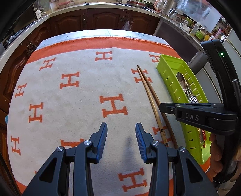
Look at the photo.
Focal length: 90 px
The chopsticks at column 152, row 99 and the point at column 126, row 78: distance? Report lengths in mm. It's about 75 millimeters.
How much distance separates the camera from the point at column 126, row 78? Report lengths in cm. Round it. Approximately 21 centimeters.
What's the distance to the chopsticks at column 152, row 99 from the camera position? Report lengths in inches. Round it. That's 8 inches.
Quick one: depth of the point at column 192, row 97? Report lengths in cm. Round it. I'd estimate 21 centimeters.
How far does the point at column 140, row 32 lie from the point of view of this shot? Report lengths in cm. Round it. Approximately 80 centimeters.
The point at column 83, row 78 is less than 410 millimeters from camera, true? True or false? True
